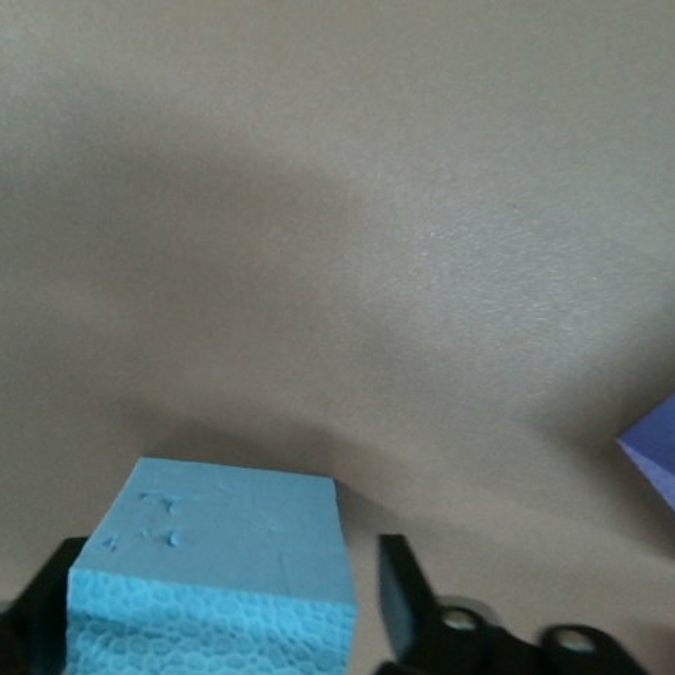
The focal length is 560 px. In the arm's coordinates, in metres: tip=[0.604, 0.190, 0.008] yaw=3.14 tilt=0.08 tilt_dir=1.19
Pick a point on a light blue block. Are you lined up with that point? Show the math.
Light blue block: pixel (220, 578)
Spot straight below the gripper: (235, 552)
Gap right in the picture ~ 0.002 m
Gap up in the picture ~ 0.022 m (measured in the arm's xy plane; from this camera angle, the point appears below the landing spot)
Picture right, in the arm's axes = (cos(yaw), sin(yaw)) = (cos(3.14), sin(3.14)) = (-1.000, 0.002)
Picture up, in the arm's axes = (-sin(yaw), cos(yaw)) = (-0.002, -1.000)
Move = gap right * picture right + gap up * picture up = 0.002 * (-1.000, 0.002) + 0.022 * (-0.002, -1.000) = (-0.002, -0.022) m
Target = tip + move = (0.604, 0.190) + (-0.002, -0.022) = (0.602, 0.168) m
Distance to move = sqrt((-0.002)**2 + (-0.022)**2) = 0.022 m
Lined up (within 0.02 m)? 0.022 >= 0.02, so no
